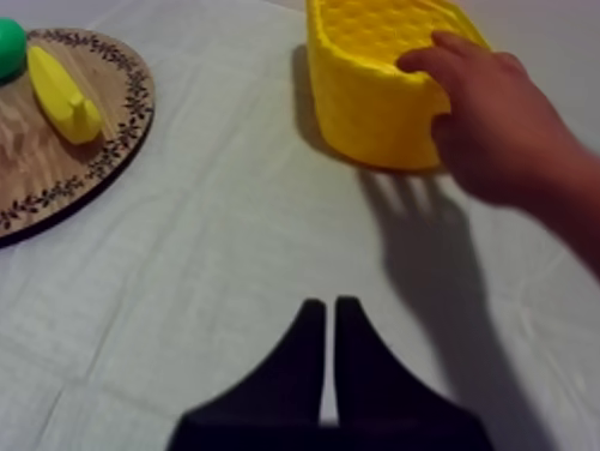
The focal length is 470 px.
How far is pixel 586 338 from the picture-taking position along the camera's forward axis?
329 mm

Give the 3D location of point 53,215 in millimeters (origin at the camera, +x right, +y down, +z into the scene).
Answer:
(-179, -7, 304)

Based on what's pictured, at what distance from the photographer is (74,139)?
0.327m

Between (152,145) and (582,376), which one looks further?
(152,145)

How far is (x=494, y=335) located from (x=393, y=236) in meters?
0.109

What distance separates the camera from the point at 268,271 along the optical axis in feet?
1.035

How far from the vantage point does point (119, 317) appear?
0.269 meters

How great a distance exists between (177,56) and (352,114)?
0.224m

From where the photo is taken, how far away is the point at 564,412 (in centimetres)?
28.0

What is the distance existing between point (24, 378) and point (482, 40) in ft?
1.577

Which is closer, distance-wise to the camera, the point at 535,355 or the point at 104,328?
the point at 104,328

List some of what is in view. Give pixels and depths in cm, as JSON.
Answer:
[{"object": "banana", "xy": [60, 94], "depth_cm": 32.2}]

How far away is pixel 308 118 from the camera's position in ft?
1.435

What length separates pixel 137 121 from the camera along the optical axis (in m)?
0.369

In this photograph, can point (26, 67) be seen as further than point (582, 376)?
Yes

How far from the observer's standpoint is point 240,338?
0.278 meters

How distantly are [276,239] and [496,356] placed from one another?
0.181m

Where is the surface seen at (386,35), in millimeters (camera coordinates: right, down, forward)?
(87, -199, 452)
